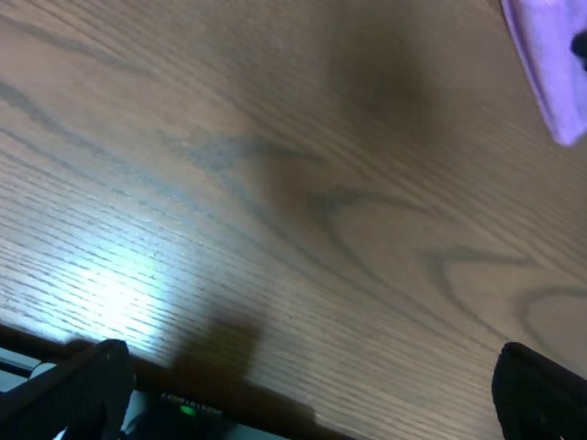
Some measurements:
the spot at pixel (446, 69) z distance from camera: 33.0 centimetres
the spot at pixel (432, 355) distance to camera: 33.3 centimetres
the spot at pixel (373, 198) observed depth: 32.0 centimetres
distance camera to the spot at pixel (154, 170): 29.1 centimetres
